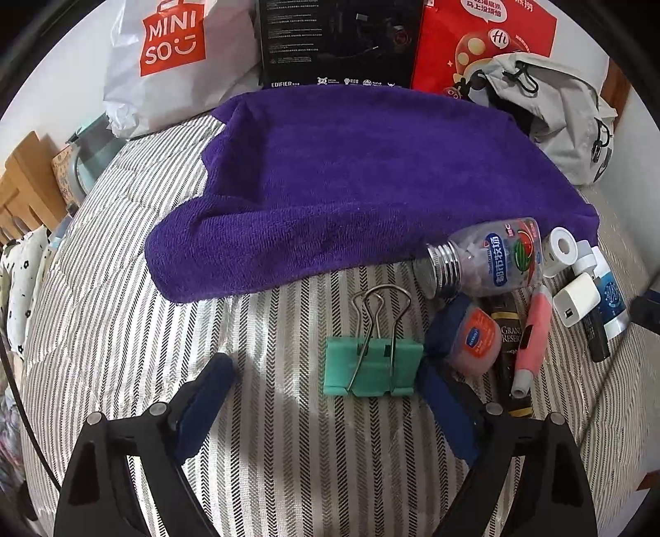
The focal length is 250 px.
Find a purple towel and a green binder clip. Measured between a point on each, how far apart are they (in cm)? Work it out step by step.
Purple towel: at (324, 178), depth: about 17.0 cm
Green binder clip: at (370, 366), depth: about 10.1 cm
Difference across the image: about 11.3 cm
Depth difference = 17.0 - 10.1 = 6.9 cm
Distance = sqrt(difference across the image^2 + depth difference^2) = sqrt(11.3^2 + 6.9^2) = 13.2 cm
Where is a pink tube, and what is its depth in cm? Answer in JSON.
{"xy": [535, 336], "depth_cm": 9.9}
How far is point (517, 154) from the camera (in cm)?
21.4
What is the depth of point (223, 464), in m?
0.09
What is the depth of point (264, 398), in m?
0.11
